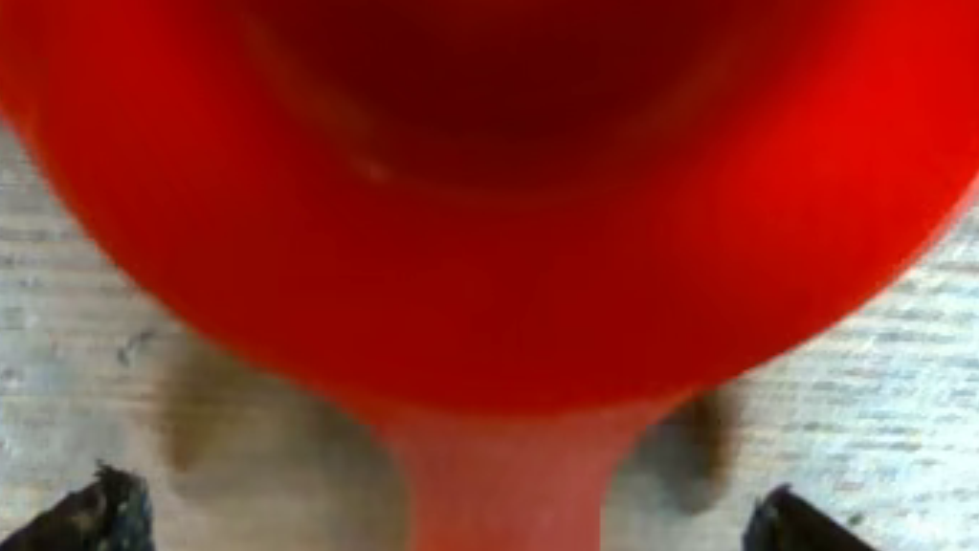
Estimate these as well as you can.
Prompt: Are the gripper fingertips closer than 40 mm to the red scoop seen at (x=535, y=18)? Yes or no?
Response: no

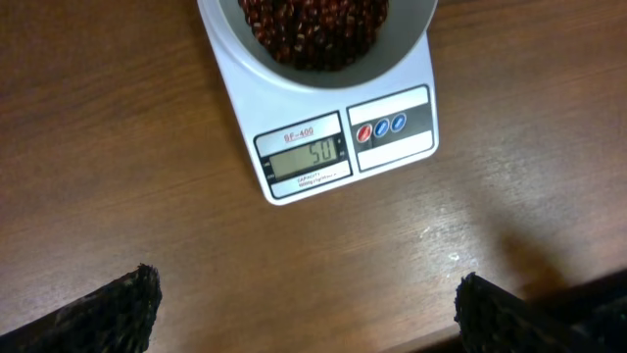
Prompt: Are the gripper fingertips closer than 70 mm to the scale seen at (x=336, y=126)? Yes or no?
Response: no

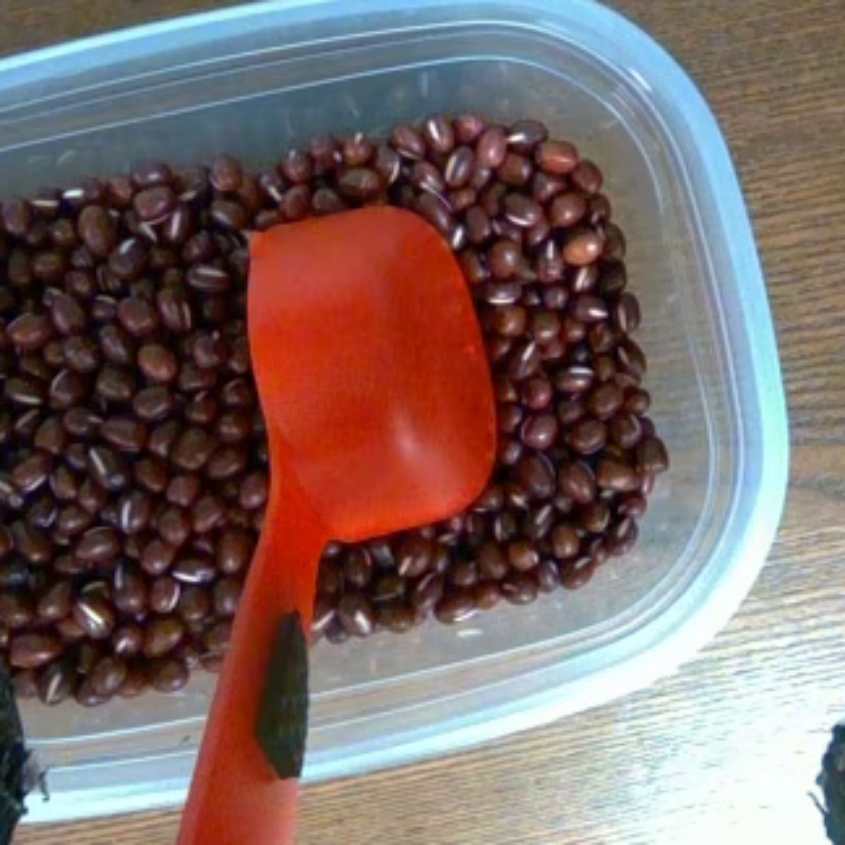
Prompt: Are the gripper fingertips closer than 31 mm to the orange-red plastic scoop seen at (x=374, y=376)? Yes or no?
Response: no

